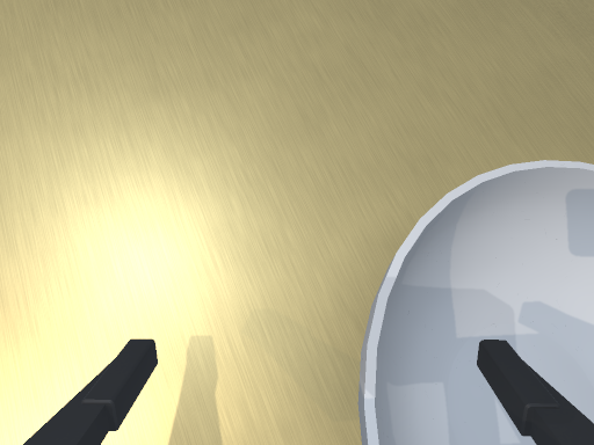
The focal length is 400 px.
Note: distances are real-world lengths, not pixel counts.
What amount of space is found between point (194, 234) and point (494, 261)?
0.138 meters

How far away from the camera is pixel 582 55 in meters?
0.274

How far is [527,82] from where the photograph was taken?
0.255m

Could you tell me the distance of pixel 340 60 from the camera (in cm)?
23.8

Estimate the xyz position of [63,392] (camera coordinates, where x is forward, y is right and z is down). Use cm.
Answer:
(14.9, -8.8, 6.4)

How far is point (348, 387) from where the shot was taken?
165 mm

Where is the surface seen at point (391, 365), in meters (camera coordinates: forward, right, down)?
(0.152, 0.036, 0.055)

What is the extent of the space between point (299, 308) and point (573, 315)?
0.129 meters

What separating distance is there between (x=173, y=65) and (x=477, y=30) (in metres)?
0.201

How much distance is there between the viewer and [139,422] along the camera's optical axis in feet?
0.489

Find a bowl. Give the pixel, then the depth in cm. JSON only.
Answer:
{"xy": [478, 290], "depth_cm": 18.2}

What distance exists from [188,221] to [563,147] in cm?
22.1

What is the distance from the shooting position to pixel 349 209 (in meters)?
0.199

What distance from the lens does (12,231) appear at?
170 millimetres

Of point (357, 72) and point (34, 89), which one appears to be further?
point (357, 72)

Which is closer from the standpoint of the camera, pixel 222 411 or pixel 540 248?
pixel 222 411

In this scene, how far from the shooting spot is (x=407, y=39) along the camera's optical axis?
0.254m

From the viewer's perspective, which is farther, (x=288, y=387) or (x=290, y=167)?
(x=290, y=167)
